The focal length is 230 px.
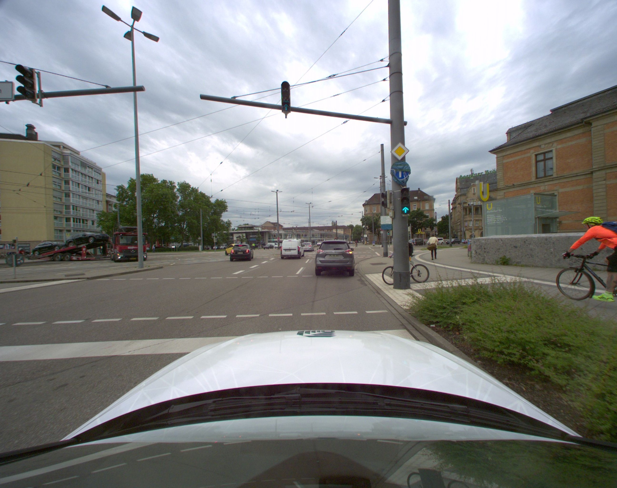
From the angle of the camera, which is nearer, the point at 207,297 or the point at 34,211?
the point at 207,297

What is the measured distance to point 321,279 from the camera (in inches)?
384

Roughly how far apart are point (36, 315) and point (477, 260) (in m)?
16.6

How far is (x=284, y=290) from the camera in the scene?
294 inches

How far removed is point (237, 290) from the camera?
24.9 feet

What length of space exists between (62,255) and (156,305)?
113 ft

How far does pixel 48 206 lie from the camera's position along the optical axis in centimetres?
4680

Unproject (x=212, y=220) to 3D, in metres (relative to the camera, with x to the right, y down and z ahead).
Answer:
(-31.65, -6.87, 72.57)

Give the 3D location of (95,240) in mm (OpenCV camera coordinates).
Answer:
(-26835, -264, 28461)

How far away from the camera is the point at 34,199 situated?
45798mm

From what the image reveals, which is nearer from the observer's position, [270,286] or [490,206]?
[270,286]

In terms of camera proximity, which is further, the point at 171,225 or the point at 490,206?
the point at 171,225

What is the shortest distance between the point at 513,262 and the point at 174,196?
71677 mm

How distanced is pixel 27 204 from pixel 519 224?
253 feet

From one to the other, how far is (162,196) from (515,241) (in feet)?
210

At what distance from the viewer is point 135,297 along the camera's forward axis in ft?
22.0

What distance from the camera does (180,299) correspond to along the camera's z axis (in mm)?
6330

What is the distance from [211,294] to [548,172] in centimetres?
3636

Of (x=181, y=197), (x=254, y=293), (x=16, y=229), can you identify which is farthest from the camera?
(x=181, y=197)

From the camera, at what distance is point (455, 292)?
4.41m

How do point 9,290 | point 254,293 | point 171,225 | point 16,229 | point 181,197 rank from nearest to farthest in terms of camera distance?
point 254,293 → point 9,290 → point 16,229 → point 171,225 → point 181,197

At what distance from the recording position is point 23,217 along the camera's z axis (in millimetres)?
45356

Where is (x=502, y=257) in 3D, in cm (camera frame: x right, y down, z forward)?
(919, 71, 1119)
